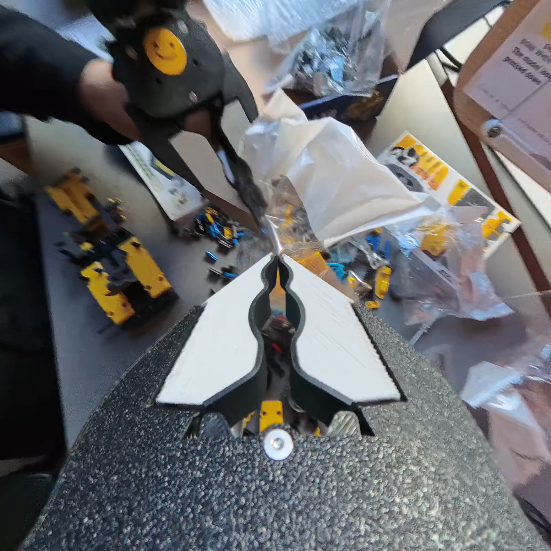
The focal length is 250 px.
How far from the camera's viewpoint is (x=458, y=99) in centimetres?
28.3

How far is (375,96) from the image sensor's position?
31.6 centimetres

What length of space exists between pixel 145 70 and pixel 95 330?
0.906 feet

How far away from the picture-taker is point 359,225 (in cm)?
14.6

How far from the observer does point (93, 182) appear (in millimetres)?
351

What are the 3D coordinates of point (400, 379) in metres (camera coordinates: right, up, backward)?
(0.034, -0.029, -0.068)

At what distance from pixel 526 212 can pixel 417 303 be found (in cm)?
19.6

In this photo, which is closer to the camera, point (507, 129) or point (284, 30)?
point (507, 129)

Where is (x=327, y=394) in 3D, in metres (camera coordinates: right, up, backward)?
(0.014, -0.031, -0.065)

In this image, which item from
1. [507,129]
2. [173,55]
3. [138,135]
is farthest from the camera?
[507,129]

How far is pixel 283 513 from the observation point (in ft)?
0.136

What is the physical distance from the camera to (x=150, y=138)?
0.620 feet

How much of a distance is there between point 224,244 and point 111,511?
0.959 ft

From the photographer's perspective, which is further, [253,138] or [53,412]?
[53,412]

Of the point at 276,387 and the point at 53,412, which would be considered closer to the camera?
the point at 276,387

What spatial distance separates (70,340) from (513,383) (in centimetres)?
46.4

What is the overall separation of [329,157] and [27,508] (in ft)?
1.646

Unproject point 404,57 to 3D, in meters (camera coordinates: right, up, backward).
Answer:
(0.149, 0.250, -0.294)

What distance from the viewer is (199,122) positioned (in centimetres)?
21.3

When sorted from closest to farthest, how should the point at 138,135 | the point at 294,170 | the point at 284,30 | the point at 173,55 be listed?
the point at 294,170
the point at 173,55
the point at 138,135
the point at 284,30

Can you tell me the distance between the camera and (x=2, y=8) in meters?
0.223

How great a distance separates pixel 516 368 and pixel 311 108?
1.097ft

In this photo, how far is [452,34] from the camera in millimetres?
280
